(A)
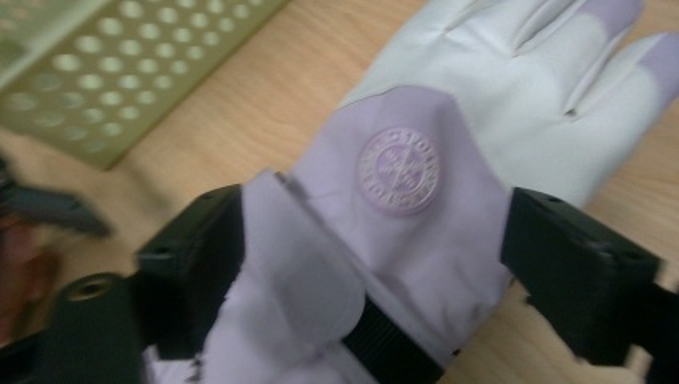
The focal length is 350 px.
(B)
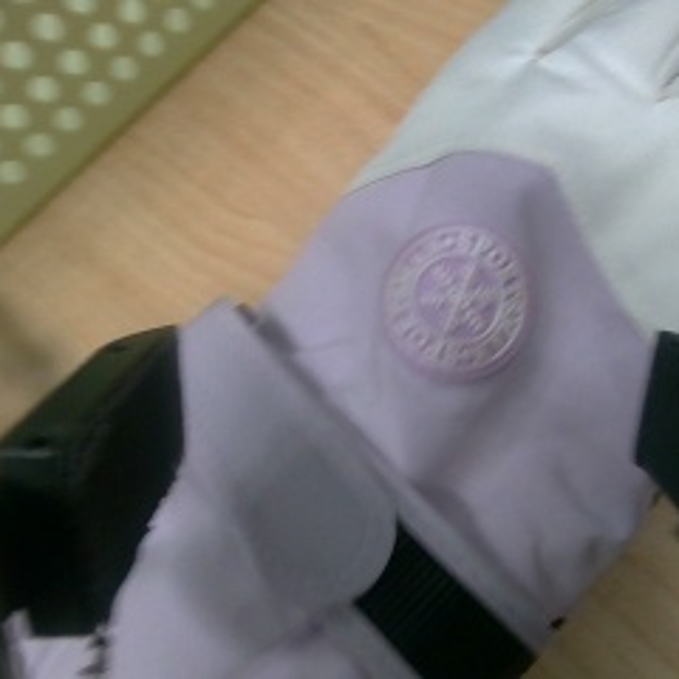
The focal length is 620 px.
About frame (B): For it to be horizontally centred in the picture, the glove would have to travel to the left.
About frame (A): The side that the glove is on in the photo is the right.
